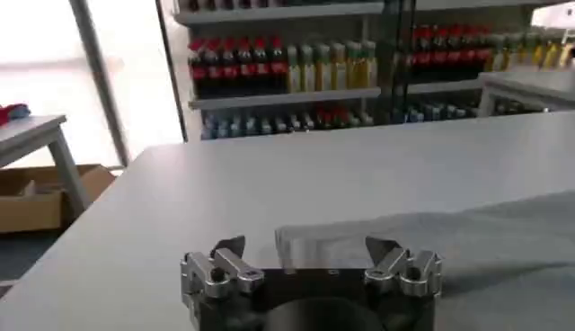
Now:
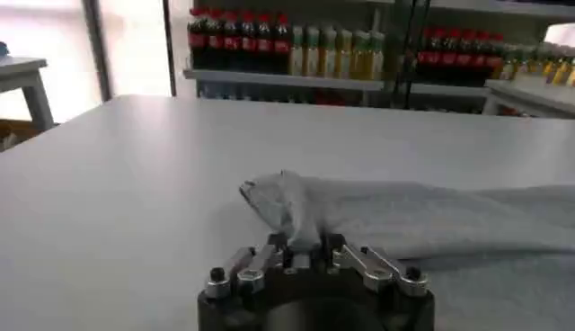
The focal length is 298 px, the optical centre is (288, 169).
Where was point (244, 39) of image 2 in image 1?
[243, 65]
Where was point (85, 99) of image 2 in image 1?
[98, 141]
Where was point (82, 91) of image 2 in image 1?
[92, 132]
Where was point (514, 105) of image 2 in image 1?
[510, 95]
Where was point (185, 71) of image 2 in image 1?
[190, 103]
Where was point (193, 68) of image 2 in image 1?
[198, 99]
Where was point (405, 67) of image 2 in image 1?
[400, 68]
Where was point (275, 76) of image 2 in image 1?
[276, 96]
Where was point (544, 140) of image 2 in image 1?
[540, 137]
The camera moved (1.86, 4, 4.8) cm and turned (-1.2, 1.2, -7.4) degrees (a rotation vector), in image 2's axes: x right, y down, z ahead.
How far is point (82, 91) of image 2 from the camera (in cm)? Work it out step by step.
Match in image 1: (92, 132)
Lens distortion: small
With the camera's turn undone = (92, 132) rotated by (1.2, -1.2, 7.4) degrees = (89, 99)
Disparity in y = 99 - 91 = 8 px, too small to triangulate
Depth by eye ≈ 188.9 cm
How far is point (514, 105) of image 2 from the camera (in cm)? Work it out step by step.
Match in image 1: (510, 95)
Lens distortion: small
With the camera's turn undone = (510, 95) rotated by (1.2, -1.2, 7.4) degrees = (509, 118)
Disparity in y = 118 - 105 = 13 px
Pixels from centre = 118 - 169 = -51 px
Depth = (focal length × move down - pixels from centre × move ahead) / disparity = (298 × 4 - (-51) × 4.8) / 13 = (1192 - (-244.8)) / 13 = 1436.8 / 13 = 110.5 cm
